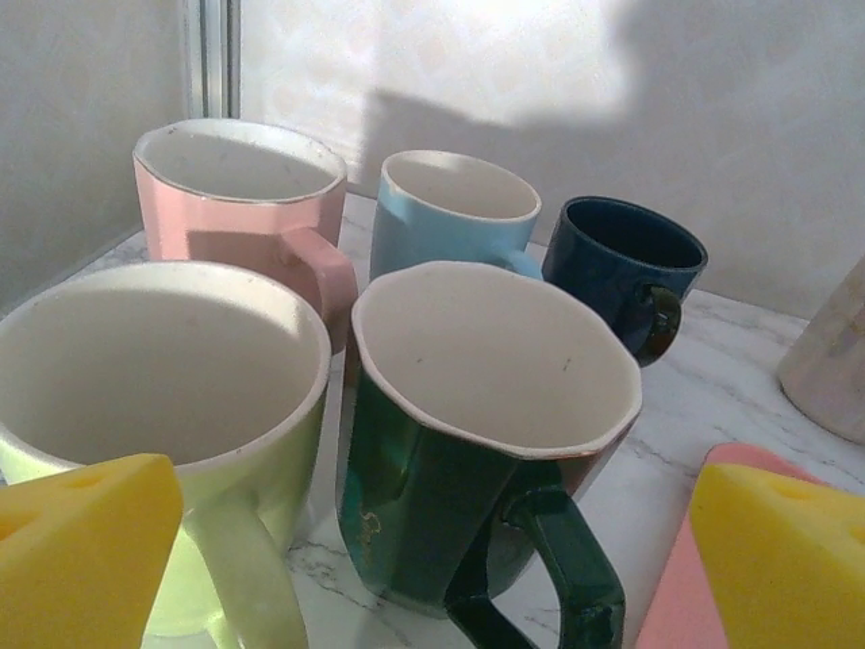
- Vertical direction from the gripper's centerline to the pink tray at (683, 621) in wrist view: down
- gripper-frame up/down to the pink mug at (262, 175): up 0.4 inches
- the pink mug at (262, 175) L-R distance from jaws: left 3.3 inches
